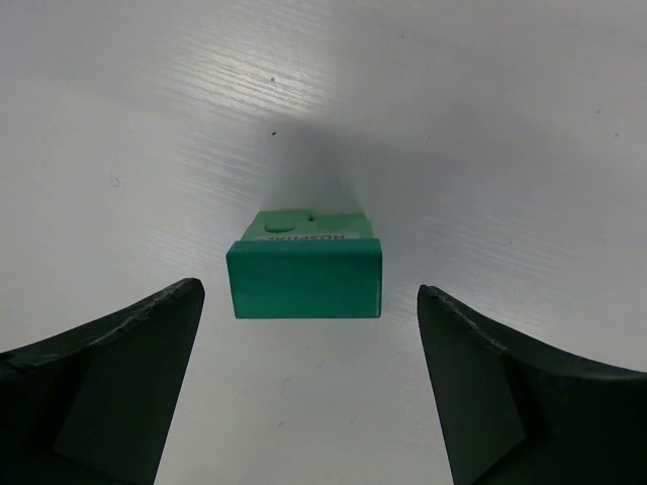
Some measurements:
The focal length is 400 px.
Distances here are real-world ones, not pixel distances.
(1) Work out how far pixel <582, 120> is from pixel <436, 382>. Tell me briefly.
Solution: The distance of pixel <582, 120> from pixel <436, 382> is about 0.160 m.
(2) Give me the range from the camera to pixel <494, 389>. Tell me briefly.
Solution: The depth of pixel <494, 389> is 0.082 m.
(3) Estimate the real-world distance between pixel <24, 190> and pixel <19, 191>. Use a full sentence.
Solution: A straight line from pixel <24, 190> to pixel <19, 191> would be 0.003 m long.
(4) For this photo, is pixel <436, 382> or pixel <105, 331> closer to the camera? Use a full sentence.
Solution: Of pixel <436, 382> and pixel <105, 331>, nearest the camera position is pixel <105, 331>.
